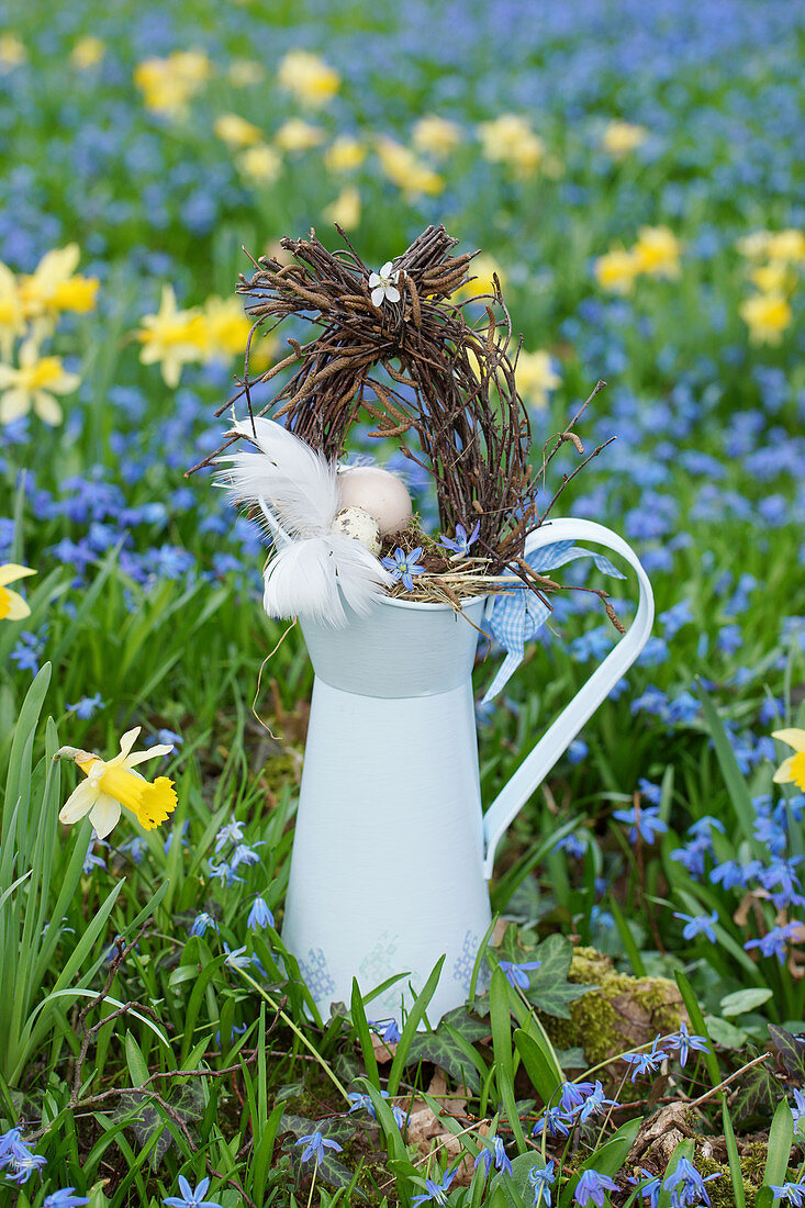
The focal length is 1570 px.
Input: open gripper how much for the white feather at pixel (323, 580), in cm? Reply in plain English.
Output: Side to side, the width of the white feather at pixel (323, 580) is about 4.9 cm.
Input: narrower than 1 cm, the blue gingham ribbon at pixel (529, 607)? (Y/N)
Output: N
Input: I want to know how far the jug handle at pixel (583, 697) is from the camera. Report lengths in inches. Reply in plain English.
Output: In camera coordinates, the jug handle at pixel (583, 697) has a depth of 39.0 in.
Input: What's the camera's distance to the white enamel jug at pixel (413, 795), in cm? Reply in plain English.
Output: In camera coordinates, the white enamel jug at pixel (413, 795) has a depth of 97.4 cm.
